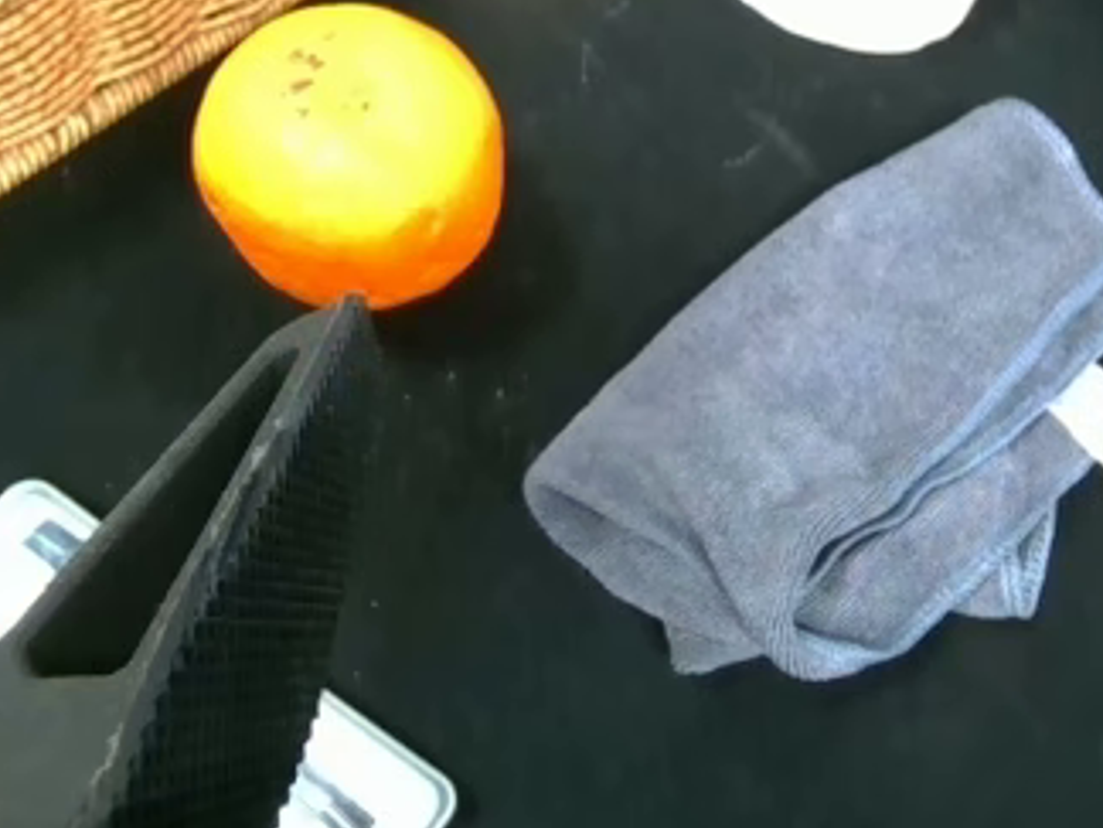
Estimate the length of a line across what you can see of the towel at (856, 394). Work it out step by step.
Physical size ≈ 12.0 cm
Edges: (740, 262), (1038, 599)
Size in the image = √((1038 - 740)² + (599 - 262)²) = 450 px
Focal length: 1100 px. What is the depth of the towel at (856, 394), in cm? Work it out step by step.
Depth = focal length · physical size / size in the image = 1100 · 12.0 / 450 = 29.3 cm
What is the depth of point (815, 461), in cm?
27.8
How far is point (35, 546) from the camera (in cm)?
24.8
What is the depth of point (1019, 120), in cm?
33.9
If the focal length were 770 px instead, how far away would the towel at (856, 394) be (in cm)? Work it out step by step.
Depth = focal length · physical size / size in the image = 770 · 12.0 / 450 = 20.5 cm
